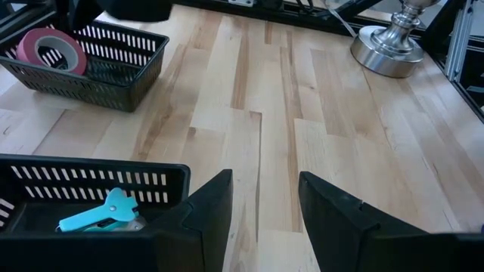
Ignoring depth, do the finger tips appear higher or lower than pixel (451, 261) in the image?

Higher

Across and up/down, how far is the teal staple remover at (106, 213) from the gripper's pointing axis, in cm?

Left: 11.6 cm, then down: 6.2 cm

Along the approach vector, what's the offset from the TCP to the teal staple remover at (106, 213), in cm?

5.8 cm

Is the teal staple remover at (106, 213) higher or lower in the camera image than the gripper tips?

Lower

